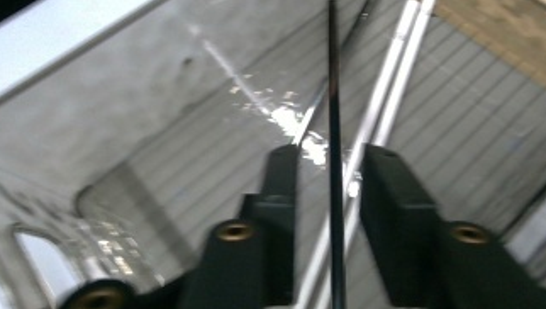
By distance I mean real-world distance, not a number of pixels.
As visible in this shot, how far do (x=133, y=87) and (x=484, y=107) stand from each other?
0.605 ft

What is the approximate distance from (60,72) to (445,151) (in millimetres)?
182

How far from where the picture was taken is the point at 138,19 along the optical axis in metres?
0.155

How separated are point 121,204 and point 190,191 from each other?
38mm

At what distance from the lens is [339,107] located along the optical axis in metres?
0.206

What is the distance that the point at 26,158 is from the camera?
0.545ft

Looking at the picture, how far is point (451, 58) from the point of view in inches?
8.29

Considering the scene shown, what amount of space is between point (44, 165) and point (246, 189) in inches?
3.75

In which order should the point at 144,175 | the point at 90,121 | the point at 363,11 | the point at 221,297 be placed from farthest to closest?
the point at 363,11, the point at 144,175, the point at 90,121, the point at 221,297

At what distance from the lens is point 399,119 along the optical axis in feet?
0.655

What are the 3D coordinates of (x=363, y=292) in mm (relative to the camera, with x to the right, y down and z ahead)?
(42, 64, 169)

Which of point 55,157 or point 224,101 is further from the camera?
point 224,101

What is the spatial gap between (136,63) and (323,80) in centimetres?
10.1

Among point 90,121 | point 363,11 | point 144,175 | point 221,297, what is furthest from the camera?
point 363,11

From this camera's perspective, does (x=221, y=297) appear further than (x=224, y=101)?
No

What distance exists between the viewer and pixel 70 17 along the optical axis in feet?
0.856

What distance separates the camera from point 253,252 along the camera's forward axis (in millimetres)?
65

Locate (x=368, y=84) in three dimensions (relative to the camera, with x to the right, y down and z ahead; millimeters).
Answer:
(56, -41, 210)

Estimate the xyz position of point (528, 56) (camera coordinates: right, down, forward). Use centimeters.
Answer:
(14.8, -5.6, 20.3)

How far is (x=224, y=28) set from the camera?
7.53 inches

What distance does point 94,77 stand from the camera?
16.2 cm

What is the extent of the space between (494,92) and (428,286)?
174 millimetres
